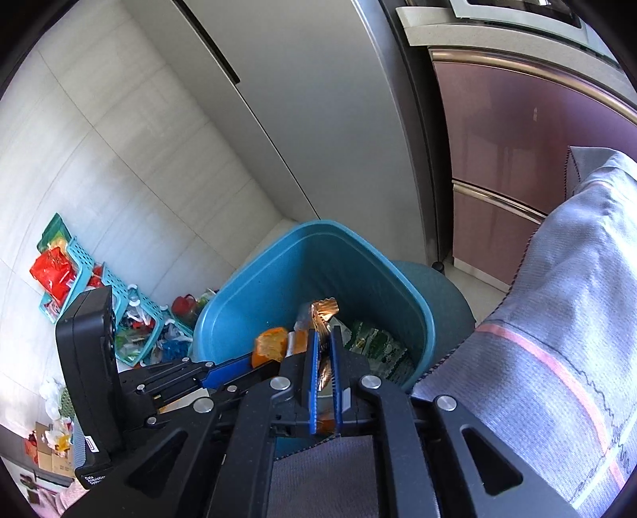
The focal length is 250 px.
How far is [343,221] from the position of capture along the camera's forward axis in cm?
91.1

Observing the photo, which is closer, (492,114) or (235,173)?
(492,114)

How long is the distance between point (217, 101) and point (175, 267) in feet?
2.756

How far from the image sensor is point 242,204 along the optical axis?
1226mm

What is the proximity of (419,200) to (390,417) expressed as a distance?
559mm

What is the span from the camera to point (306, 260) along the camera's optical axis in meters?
0.271

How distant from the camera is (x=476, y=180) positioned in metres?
0.442

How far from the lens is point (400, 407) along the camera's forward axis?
0.064 meters

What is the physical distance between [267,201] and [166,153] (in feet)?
2.071

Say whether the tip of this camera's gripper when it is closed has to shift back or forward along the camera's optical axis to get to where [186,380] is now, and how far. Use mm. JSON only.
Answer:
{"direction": "forward", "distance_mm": 33}

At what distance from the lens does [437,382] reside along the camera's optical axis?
4.01 inches

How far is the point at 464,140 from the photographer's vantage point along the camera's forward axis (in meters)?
0.383

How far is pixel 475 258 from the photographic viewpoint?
0.650m

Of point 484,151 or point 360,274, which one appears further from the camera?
point 484,151

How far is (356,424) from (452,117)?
528mm

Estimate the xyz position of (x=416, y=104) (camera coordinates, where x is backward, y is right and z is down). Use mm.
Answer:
(-368, 189, -337)

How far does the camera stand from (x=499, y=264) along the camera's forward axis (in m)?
0.579

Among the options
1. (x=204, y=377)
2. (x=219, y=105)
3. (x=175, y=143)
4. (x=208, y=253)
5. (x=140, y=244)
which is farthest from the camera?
(x=208, y=253)

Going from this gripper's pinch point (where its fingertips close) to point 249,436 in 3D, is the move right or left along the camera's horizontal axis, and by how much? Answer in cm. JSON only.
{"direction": "left", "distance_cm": 2.0}

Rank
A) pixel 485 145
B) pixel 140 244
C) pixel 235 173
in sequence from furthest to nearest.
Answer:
pixel 235 173 > pixel 140 244 > pixel 485 145

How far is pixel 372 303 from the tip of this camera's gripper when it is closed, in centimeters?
13.0

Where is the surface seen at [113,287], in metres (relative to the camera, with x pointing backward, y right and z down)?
(-0.770, -0.889, 0.047)

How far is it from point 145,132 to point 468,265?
1393 millimetres

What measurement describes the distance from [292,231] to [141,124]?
1065 millimetres

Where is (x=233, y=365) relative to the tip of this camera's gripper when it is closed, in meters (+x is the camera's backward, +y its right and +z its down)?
(-0.051, -0.071, 0.035)

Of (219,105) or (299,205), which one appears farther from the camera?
(299,205)

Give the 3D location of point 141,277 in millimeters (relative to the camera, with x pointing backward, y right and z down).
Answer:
(-1009, -915, 8)
